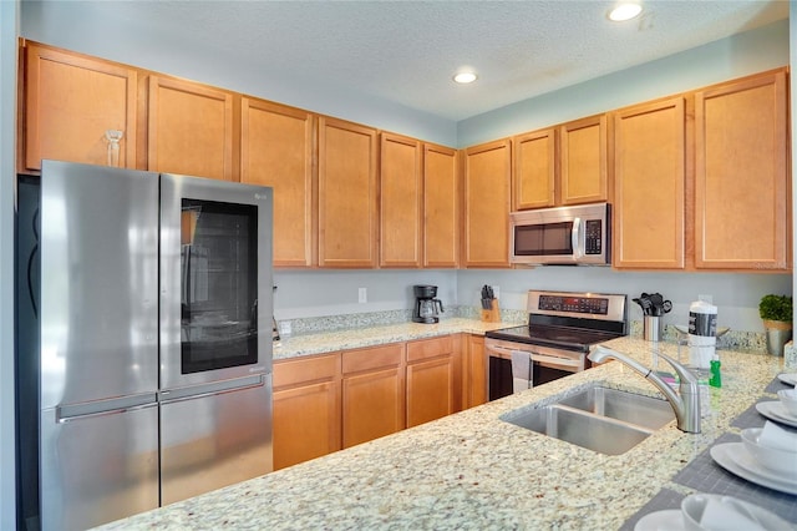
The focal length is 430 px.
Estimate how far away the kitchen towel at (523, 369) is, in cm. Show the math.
Edges: (516, 350), (519, 393)
Physical span ≈ 28.2 cm
Span in the image = √((519 − 516)² + (393 − 350)²) = 43 px
Distance = focal length × physical span / span in the image = 430 × 28.2 / 43 = 282.0 cm
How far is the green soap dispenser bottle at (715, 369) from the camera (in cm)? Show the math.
Edges: (715, 354), (715, 387)
Physical span ≈ 13.5 cm
Span in the image = 387 − 354 = 33 px
Distance = focal length × physical span / span in the image = 430 × 13.5 / 33 = 175.9 cm
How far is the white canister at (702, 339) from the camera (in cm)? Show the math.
Edges: (703, 300), (701, 369)
Physical span ≈ 31.4 cm
Span in the image = √((703 − 701)² + (369 − 300)²) = 69 px
Distance = focal length × physical span / span in the image = 430 × 31.4 / 69 = 195.7 cm
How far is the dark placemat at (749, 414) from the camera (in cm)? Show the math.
Edges: (737, 428), (773, 399)
Physical span ≈ 14.1 cm
Span in the image = √((773 − 737)² + (428 − 399)²) = 46 px
Distance = focal length × physical span / span in the image = 430 × 14.1 / 46 = 131.8 cm
